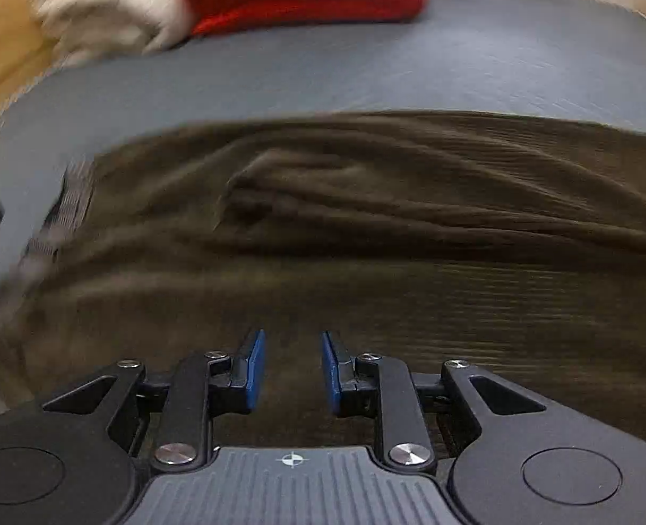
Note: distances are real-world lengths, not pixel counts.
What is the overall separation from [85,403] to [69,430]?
0.063 ft

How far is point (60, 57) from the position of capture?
97.7 cm

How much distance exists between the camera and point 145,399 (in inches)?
3.34

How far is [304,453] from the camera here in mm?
62

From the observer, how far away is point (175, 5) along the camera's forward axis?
0.842 metres

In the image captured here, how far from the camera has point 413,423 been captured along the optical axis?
0.070m

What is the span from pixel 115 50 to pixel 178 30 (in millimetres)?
232

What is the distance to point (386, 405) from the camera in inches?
3.05

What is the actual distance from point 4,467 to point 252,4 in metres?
1.022

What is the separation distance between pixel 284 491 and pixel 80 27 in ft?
4.315

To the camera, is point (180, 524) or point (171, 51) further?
point (171, 51)

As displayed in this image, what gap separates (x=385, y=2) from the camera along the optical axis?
0.754 meters

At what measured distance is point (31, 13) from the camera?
33.22 inches

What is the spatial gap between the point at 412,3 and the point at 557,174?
25.09 inches

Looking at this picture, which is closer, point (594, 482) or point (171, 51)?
point (594, 482)

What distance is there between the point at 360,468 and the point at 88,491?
4.3 cm

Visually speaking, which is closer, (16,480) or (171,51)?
(16,480)

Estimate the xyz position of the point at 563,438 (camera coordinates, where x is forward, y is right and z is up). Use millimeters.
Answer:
(59, 46, -33)

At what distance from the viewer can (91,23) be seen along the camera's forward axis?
859 mm

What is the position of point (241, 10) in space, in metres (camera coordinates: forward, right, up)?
(0.827, -0.195, 0.626)

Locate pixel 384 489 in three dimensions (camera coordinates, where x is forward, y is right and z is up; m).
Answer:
(0.053, 0.010, -0.035)
